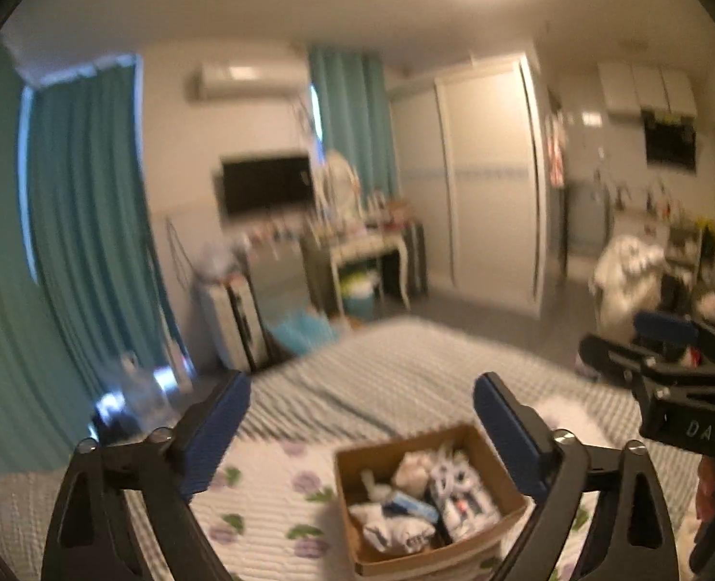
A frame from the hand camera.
> what is distance of the surface at (x=606, y=231) to the camera
No need to be exact. Use a full sentence.
The scene depth at the surface at (x=606, y=231) is 2.2 metres.
> Say how far the surface at (x=168, y=405) is from the surface at (x=376, y=98). No need to be exact. Use a full sentence.
The 3D distance between the surface at (x=168, y=405) and the surface at (x=376, y=98) comes to 3.0 metres.
> Which of the two, the surface at (x=215, y=514) or the surface at (x=548, y=469), is further from the camera? Use a full sentence.
Out of the surface at (x=215, y=514) and the surface at (x=548, y=469), the one further from the camera is the surface at (x=215, y=514).
> Along the viewing direction, how far away is the surface at (x=457, y=399)? No need to be exact. Use a full sentence.
From the lens, the surface at (x=457, y=399) is about 0.6 metres away.
> How far is the surface at (x=376, y=98) from me, looking through this camera? No need to be exact. Use a full sentence.
Along the camera's viewing axis, the surface at (x=376, y=98) is 2.4 metres out.
> how far away is the surface at (x=215, y=514) from the surface at (x=457, y=399)
No need to be exact. Use a full sentence.
The segment joining the surface at (x=457, y=399) and the surface at (x=215, y=514) has a length of 0.5 metres.
